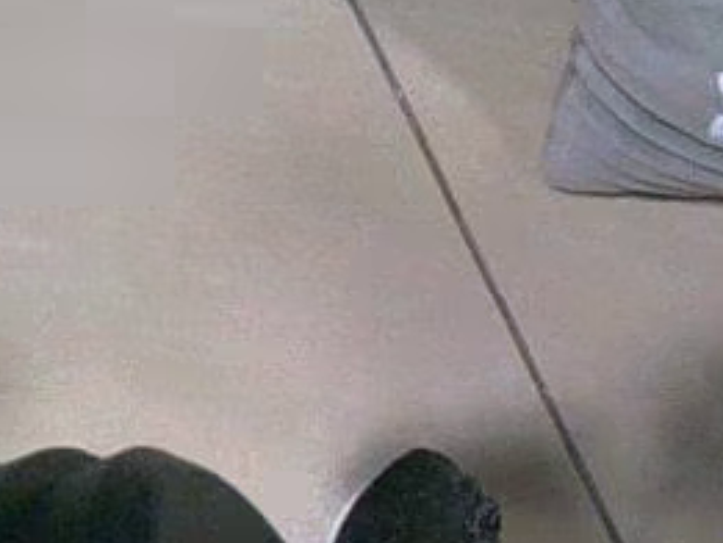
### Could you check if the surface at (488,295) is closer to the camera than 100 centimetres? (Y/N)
Y

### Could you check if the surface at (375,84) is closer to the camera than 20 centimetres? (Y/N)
N

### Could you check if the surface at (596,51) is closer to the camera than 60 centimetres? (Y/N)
Y

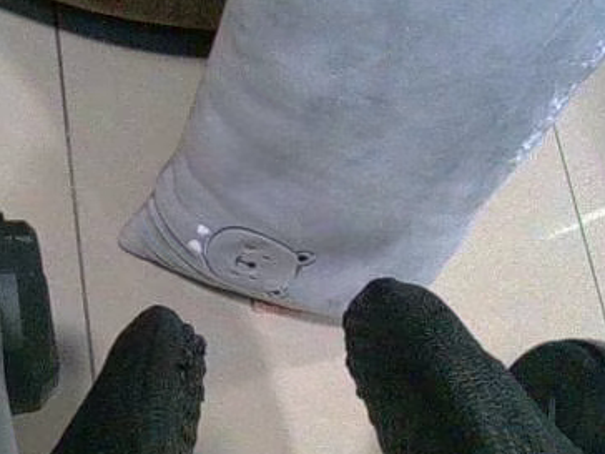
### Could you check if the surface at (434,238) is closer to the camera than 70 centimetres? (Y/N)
Y

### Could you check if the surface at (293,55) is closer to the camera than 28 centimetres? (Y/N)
N

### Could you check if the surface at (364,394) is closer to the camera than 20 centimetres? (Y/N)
Y

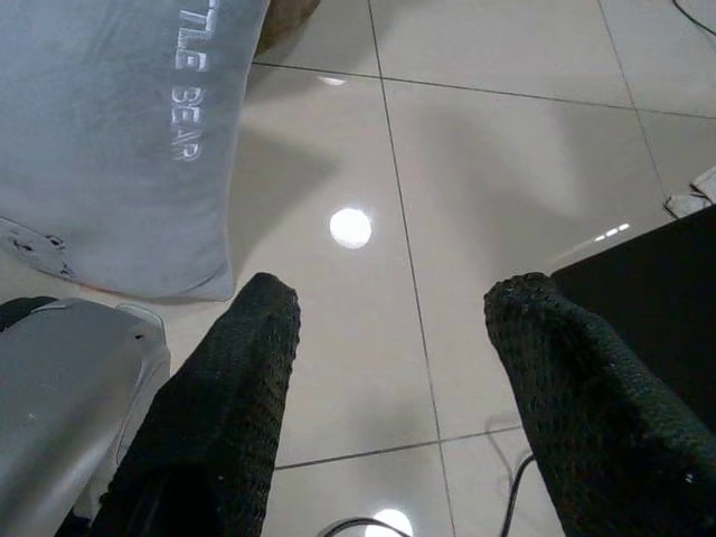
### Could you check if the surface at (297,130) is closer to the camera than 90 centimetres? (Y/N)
Y

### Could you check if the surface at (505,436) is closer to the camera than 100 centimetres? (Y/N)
Y

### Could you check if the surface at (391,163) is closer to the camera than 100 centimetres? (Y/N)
Y

